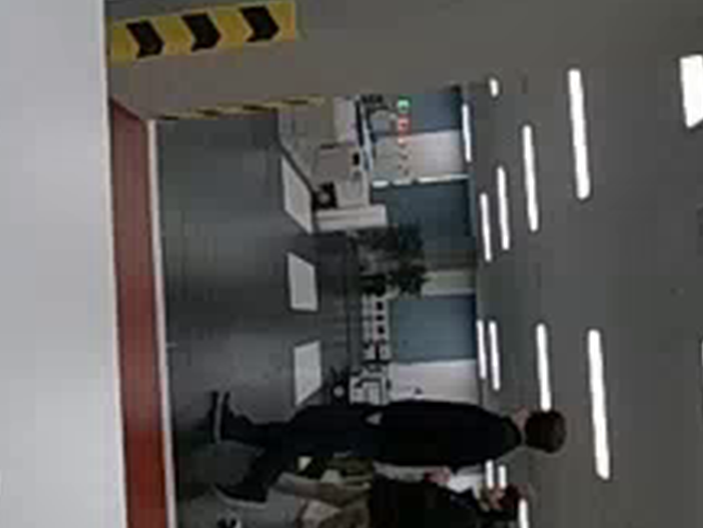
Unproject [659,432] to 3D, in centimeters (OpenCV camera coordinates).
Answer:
(205.8, 114.9, 496.9)

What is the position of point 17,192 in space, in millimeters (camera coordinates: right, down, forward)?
(-241, -52, 486)

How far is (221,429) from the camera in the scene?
402.6 centimetres

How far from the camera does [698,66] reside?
158.76 inches

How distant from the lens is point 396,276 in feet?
25.58

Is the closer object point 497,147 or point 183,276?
point 183,276

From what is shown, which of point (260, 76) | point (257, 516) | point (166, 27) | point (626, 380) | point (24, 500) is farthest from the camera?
point (626, 380)

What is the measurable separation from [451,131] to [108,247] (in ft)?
23.48

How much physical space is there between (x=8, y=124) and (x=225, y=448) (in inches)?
149.59

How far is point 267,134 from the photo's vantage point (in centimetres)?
624.1

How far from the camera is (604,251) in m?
6.10

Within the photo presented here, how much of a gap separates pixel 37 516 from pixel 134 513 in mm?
2410

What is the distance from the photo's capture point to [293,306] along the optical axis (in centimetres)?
690.2

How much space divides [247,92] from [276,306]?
349.8cm

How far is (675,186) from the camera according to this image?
4500mm

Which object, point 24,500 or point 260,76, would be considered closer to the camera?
point 24,500

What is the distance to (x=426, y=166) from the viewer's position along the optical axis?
757.3 cm

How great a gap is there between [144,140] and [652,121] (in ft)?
10.97

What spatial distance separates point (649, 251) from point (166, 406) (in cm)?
345.9

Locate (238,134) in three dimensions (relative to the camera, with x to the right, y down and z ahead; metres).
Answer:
(-0.825, -0.925, 5.031)

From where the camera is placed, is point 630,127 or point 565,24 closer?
point 565,24

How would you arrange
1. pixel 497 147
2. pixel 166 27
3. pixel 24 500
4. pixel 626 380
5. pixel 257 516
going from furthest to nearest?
pixel 497 147 > pixel 626 380 > pixel 257 516 > pixel 166 27 > pixel 24 500

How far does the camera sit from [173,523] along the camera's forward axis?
307.0 centimetres
